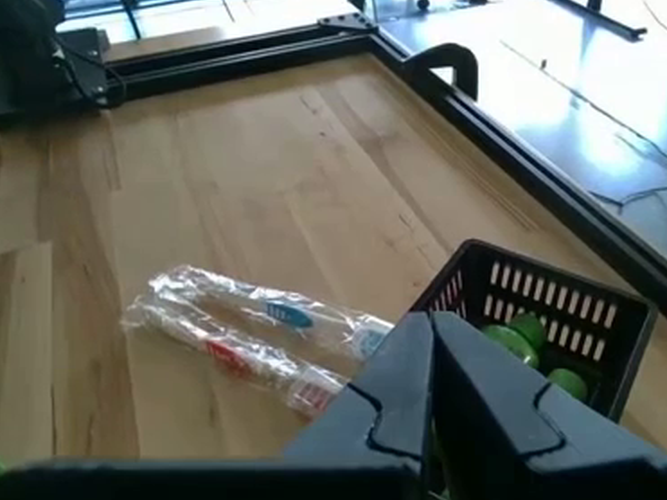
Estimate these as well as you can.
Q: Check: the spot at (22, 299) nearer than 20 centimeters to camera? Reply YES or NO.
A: NO
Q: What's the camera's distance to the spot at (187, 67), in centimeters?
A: ~66.1 centimeters
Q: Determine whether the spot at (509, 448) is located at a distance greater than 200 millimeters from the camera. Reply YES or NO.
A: NO
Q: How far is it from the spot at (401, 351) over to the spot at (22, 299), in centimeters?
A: ~39.9 centimeters
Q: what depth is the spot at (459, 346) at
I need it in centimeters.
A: ~8.7 centimeters
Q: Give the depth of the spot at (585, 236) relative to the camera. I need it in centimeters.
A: ~41.1 centimeters
